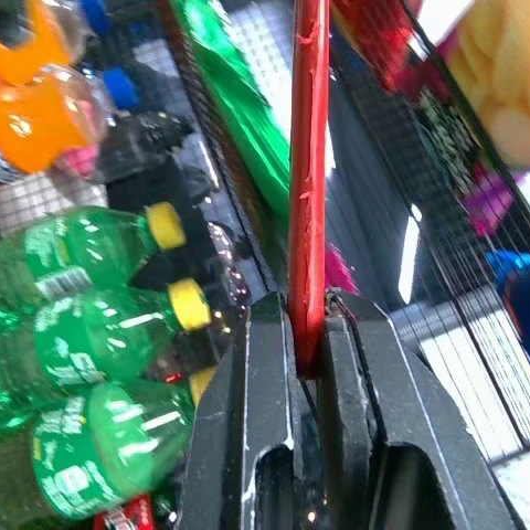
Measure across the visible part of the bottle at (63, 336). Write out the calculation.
Physical size ≈ 5.6 cm
Opposite edges: (51, 304), (84, 387)
Size in the image = √((84 − 51)² + (387 − 304)²) = 89 px
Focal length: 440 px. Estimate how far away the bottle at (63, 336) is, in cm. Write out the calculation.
Depth = focal length × physical size ÷ size in the image = 440 × 5.6 ÷ 89 = 27.7 cm
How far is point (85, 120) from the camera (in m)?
0.326
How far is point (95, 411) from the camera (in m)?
0.232
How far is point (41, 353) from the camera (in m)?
0.259
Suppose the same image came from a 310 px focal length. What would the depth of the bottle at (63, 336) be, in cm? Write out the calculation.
Depth = focal length × physical size ÷ size in the image = 310 × 5.6 ÷ 89 = 19.5 cm
